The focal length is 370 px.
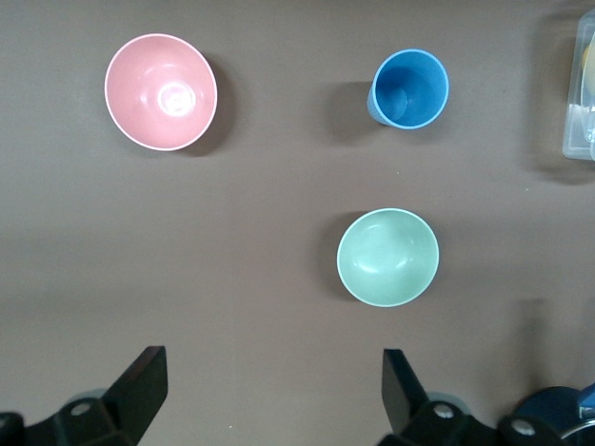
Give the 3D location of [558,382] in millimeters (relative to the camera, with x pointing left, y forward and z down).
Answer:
(-420, 582, 257)

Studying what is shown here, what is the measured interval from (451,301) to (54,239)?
596 mm

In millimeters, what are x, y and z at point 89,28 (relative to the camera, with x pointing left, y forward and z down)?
(273, 481, -256)

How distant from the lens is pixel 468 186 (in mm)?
522

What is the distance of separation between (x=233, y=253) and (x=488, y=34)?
0.460 metres

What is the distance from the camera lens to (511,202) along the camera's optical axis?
0.525 m

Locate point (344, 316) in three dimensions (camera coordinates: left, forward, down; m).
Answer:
(-0.071, 0.560, 0.142)

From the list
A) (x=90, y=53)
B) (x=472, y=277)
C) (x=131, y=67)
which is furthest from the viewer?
(x=472, y=277)

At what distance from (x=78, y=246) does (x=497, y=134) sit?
62.0cm

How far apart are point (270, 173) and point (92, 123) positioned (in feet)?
0.829

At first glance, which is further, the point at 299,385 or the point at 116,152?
the point at 299,385

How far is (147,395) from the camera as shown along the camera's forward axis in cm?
13.2

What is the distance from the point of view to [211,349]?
22.42 inches

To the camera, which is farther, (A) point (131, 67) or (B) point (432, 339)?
(B) point (432, 339)

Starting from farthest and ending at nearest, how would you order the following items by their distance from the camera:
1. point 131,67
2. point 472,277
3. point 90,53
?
point 472,277, point 90,53, point 131,67

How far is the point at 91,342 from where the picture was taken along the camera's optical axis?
0.567m

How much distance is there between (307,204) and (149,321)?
298 millimetres

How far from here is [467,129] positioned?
1.662 ft

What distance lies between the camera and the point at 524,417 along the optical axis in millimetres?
97

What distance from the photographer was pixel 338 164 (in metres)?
0.516

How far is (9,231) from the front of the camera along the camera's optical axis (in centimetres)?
53.3

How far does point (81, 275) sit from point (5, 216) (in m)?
0.133

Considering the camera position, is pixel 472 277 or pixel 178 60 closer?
pixel 178 60
